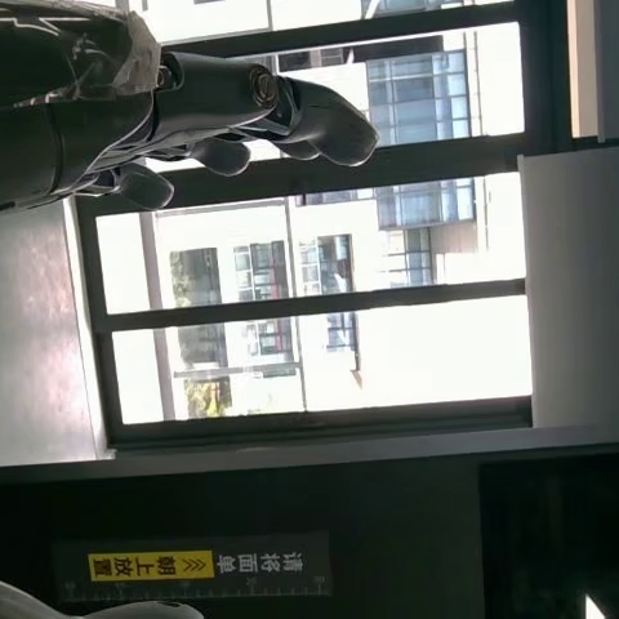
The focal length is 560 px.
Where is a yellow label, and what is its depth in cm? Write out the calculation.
Position in the image: (188, 564)
Edge pixels: (89, 568), (213, 564)
Size in pixels = sqrt((213 - 89)^2 + (568 - 564)^2) = 124 px
Actual size: about 8.1 cm
Depth = focal length * actual size / size in pixels = 560 * 8.1 / 124 = 36.6 cm
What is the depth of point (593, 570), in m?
0.320
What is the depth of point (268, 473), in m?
0.337
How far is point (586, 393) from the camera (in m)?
2.050
